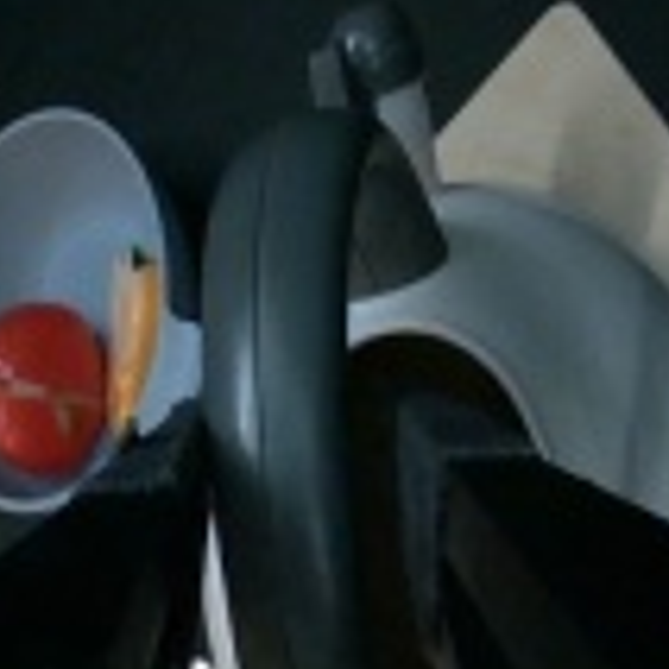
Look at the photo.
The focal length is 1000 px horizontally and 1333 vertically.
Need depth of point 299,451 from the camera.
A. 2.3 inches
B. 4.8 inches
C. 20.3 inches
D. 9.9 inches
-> B
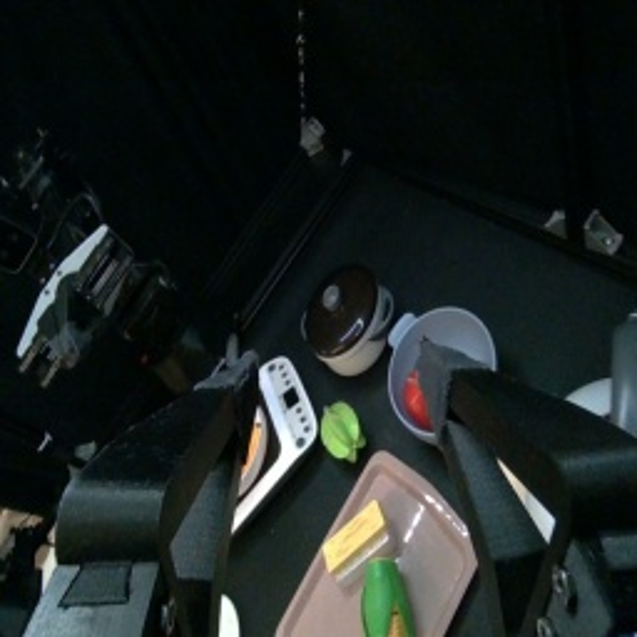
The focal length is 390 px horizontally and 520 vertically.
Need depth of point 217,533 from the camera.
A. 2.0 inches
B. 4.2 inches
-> B
